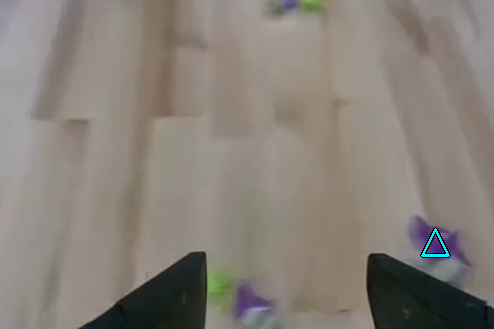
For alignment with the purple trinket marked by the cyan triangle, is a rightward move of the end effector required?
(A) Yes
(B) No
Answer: (A)
